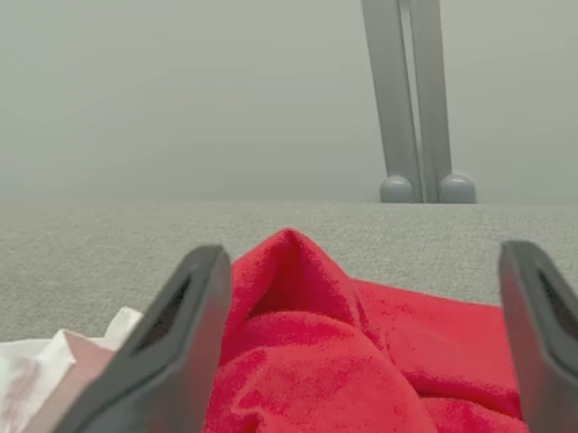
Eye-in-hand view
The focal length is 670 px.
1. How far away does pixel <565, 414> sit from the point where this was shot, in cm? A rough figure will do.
About 8 cm from the camera.
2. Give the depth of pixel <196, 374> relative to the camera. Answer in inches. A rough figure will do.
Approximately 4 in.
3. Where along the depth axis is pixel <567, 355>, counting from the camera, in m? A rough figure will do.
I'd estimate 0.08 m.
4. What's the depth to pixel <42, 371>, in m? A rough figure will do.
0.21 m, roughly.
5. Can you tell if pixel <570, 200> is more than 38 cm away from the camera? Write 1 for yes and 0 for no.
1
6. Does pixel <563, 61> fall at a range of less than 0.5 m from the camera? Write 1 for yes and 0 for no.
0
